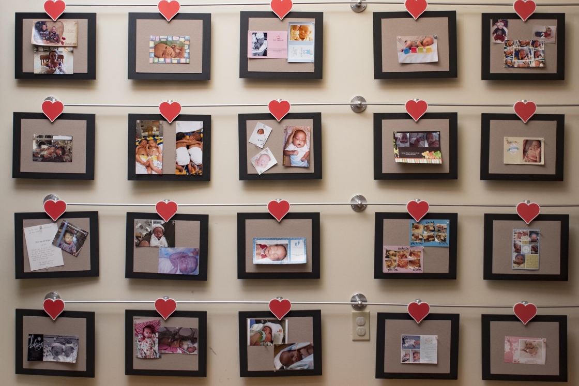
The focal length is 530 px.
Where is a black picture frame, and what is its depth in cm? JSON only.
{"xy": [523, 377], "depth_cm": 199.3}
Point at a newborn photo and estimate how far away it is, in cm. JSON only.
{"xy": [417, 49], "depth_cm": 197.8}
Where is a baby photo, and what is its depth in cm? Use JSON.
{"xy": [279, 250], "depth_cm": 199.1}
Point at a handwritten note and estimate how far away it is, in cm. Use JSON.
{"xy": [43, 247], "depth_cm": 200.6}
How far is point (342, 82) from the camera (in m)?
2.017
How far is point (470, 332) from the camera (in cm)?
202.1
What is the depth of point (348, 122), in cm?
201.6
